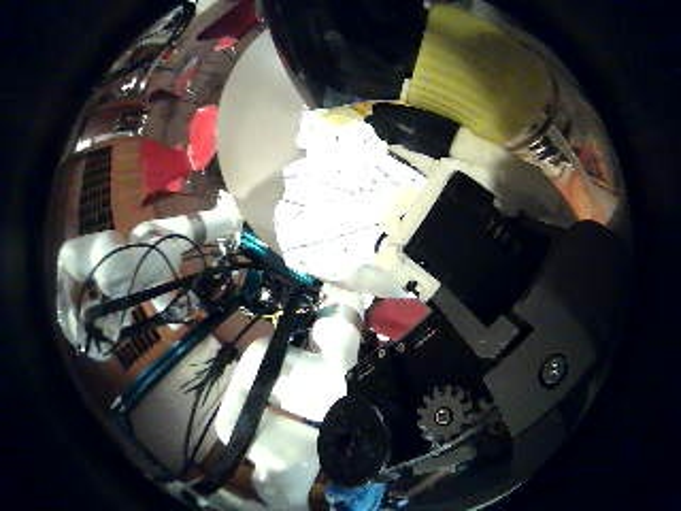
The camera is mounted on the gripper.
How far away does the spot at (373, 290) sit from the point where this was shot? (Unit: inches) 13.9in
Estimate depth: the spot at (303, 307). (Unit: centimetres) 54.8cm
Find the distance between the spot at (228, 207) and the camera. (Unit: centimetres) 44.9cm
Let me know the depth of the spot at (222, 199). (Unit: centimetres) 45.6cm
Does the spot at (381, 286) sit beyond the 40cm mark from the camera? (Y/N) N
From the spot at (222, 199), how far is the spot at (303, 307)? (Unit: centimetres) 46.6cm
